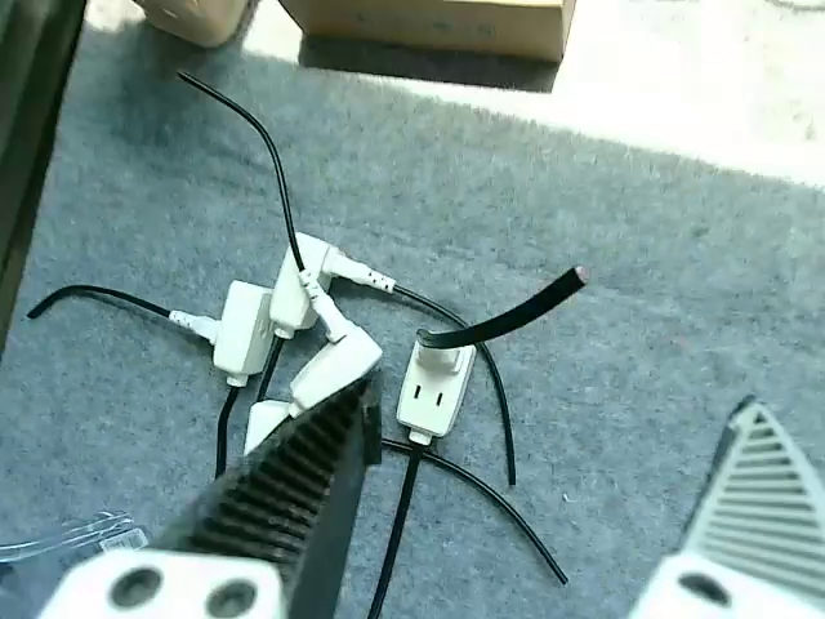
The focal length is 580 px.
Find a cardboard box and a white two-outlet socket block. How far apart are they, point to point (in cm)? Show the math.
Cardboard box: at (531, 29), depth ~ 28.0 cm
White two-outlet socket block: at (433, 387), depth ~ 28.9 cm
Offset in the image plane ~ 17.9 cm
Depth offset = 28.9 - 28.0 = 0.9 cm
Total distance = sqrt(offset in the image plane**2 + depth offset**2) = sqrt(17.9**2 + 0.9**2) = 17.9 cm
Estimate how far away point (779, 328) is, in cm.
27.2
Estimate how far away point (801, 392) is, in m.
0.269
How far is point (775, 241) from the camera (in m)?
0.275
